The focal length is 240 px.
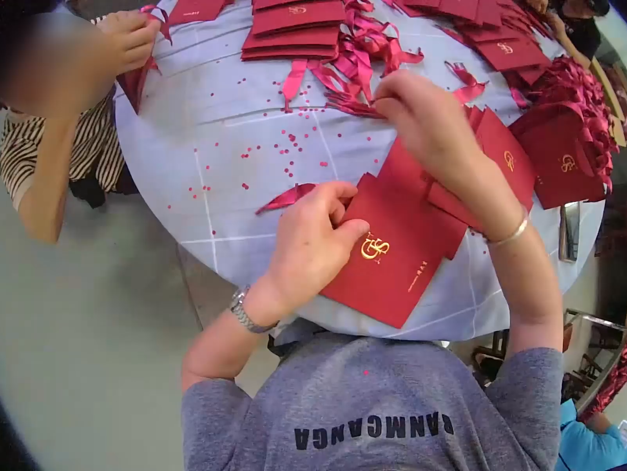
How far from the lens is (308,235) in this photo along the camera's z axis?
0.664 feet

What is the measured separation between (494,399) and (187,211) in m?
0.428

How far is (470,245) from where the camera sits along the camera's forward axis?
0.274 m

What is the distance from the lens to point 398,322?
27.4 cm

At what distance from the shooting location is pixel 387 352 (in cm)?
27.2

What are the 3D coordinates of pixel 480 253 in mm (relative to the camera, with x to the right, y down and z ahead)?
(229, 22, 273)

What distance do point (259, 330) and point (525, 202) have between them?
382 millimetres

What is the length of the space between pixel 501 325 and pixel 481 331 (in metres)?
0.048

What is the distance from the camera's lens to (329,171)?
284mm

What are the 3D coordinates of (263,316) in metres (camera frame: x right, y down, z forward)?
(-0.048, 0.075, 0.213)

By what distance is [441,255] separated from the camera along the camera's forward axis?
0.272 metres

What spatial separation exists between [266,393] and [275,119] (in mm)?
335

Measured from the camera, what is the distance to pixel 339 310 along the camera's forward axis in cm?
27.5

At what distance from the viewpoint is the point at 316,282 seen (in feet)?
0.684

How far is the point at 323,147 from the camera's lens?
0.284 m

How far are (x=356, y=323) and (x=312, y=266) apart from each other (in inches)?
4.73

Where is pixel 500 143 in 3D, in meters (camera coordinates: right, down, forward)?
(0.253, -0.132, 0.239)

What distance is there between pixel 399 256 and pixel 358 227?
0.224ft
